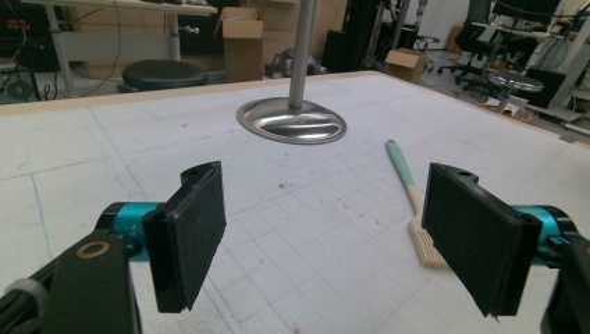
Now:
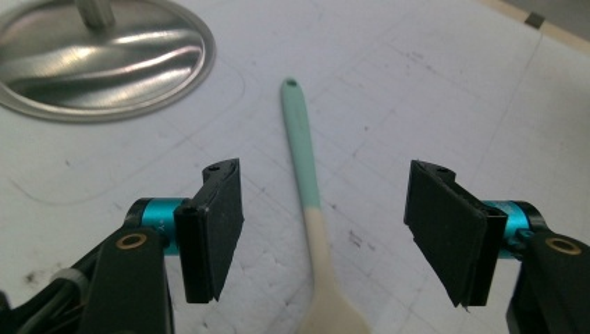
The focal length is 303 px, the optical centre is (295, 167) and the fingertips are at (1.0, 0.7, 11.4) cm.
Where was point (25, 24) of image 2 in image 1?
[264, 104]
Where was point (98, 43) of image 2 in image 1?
[293, 114]
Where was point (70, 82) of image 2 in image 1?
[281, 128]
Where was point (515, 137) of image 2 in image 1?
[545, 184]
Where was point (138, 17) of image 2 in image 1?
[308, 108]
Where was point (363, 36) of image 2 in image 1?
[432, 130]
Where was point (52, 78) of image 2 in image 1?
[272, 126]
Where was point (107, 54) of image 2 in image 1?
[297, 119]
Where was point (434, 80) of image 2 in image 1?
[482, 153]
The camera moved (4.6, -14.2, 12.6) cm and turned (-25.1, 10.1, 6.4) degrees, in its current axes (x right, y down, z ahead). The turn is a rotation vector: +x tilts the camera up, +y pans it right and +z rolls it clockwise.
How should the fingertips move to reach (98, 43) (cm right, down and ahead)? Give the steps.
Same point in image 1: (293, 114)
Lens distortion: small
Without the rotation = (293, 114) rotated by (25.1, -10.1, -6.4) degrees = (216, -44)
Parallax in x = 216 - 98 = 118 px
Pixels from centre = 216 - 295 = -79 px
Depth = (focal length * move right - pixels from centre * move ahead) / parallax = (303 * 4.6 - (-79) * 12.6) / 118 = (1393.8 - (-995.4)) / 118 = 2389.2 / 118 = 20.2 cm
Right of the camera ≈ -13.3 cm
Down from the camera ≈ -8.3 cm
Offset = (right, down, depth) - fingertips = (-13.3, -8.3, 20.2) - (1.0, 0.7, 11.4) = (-14.3, -9.0, 8.8) cm
Between the fingers? no
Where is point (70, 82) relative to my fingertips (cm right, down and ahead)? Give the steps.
Same point in image 1: (281, 128)
Lens distortion: small
Without the rotation = (281, 128) rotated by (25.1, -10.1, -6.4) degrees = (204, -23)
Parallax in x = 204 - 70 = 134 px
Pixels from centre = 204 - 295 = -91 px
Depth = (focal length * move right - pixels from centre * move ahead) / parallax = (303 * 4.6 - (-91) * 12.6) / 134 = (1393.8 - (-1146.6)) / 134 = 2540.4 / 134 = 19.0 cm
Right of the camera ≈ -14.3 cm
Down from the camera ≈ -5.3 cm
Offset = (right, down, depth) - fingertips = (-14.3, -5.3, 19.0) - (1.0, 0.7, 11.4) = (-15.3, -6.0, 7.6) cm
Between the fingers? no
